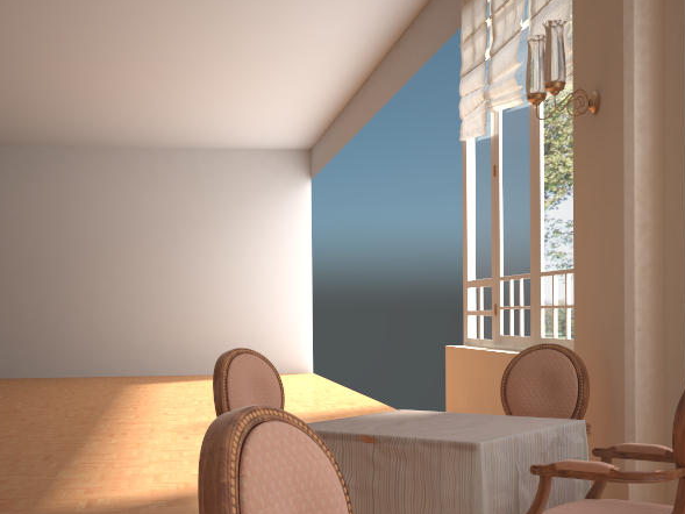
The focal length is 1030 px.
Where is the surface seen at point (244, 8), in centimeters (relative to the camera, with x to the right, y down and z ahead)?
(-94, -237, 1008)

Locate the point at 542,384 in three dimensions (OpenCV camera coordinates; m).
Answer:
(0.84, 0.53, 4.32)

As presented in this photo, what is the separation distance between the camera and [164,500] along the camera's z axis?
229 inches

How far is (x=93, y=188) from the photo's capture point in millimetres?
17947

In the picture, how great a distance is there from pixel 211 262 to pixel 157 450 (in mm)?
10339

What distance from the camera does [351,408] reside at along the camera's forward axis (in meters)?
11.4

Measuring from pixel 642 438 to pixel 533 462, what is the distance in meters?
0.98

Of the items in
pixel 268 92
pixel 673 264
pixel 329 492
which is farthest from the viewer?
pixel 268 92

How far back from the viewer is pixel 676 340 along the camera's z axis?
4.05 m

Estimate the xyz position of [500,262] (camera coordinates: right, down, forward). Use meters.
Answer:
(1.12, 0.04, 7.39)

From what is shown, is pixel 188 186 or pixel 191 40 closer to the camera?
pixel 191 40

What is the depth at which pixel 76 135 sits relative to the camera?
16809 millimetres

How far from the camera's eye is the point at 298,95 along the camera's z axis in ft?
46.2

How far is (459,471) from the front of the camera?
309 cm

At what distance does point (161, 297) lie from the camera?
1803 cm

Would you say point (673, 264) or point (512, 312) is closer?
point (673, 264)

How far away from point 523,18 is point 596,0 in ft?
8.29

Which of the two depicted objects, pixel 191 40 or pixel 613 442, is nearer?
pixel 613 442

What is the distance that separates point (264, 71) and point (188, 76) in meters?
0.96

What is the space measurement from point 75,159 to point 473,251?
37.7ft

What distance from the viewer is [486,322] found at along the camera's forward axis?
773 cm

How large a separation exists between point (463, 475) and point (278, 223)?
15466 millimetres

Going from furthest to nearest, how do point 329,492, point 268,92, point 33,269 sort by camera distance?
point 33,269, point 268,92, point 329,492
